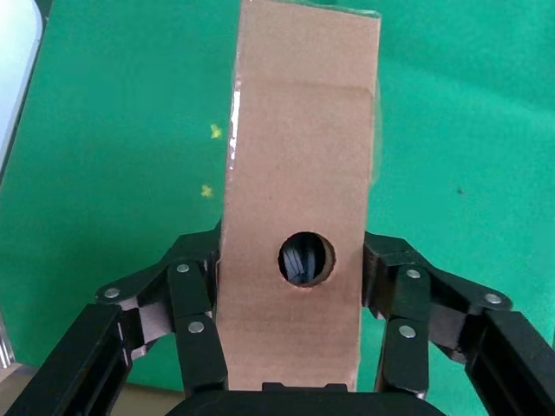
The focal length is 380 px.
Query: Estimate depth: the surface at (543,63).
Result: approx. 16.9 inches
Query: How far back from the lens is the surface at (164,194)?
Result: approx. 14.7 inches
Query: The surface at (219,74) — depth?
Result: approx. 15.3 inches
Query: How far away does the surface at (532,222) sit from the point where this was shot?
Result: approx. 16.5 inches
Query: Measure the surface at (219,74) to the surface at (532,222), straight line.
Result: approx. 14.6 inches
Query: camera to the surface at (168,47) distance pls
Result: approx. 15.1 inches
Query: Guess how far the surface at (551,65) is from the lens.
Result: approx. 16.9 inches
